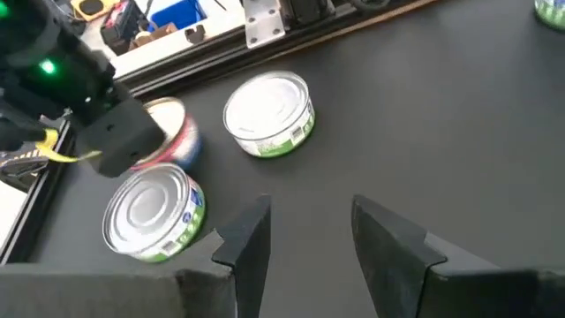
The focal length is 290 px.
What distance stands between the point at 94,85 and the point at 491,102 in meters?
0.325

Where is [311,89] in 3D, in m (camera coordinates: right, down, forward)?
(0.028, -0.077, 0.307)

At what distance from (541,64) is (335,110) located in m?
0.172

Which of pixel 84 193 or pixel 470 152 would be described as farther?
pixel 84 193

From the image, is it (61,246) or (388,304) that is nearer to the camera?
(388,304)

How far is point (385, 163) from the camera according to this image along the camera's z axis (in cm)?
23.1

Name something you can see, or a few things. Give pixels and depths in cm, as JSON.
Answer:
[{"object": "pull-tab", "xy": [175, 134], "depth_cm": 27.7}]

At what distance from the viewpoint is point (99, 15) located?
3.191m

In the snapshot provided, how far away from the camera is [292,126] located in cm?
24.8

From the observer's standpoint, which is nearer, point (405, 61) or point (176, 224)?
point (176, 224)

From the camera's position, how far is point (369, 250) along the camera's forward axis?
8.8 cm

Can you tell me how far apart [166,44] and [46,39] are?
0.303 meters

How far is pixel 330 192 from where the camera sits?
0.232m

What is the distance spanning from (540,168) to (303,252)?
0.173 meters

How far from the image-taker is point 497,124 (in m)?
0.219

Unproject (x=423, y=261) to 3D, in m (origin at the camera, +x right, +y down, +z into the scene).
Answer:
(0.029, 0.021, 0.060)

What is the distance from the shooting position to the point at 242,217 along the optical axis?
0.085 meters

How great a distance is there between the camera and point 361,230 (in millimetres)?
94
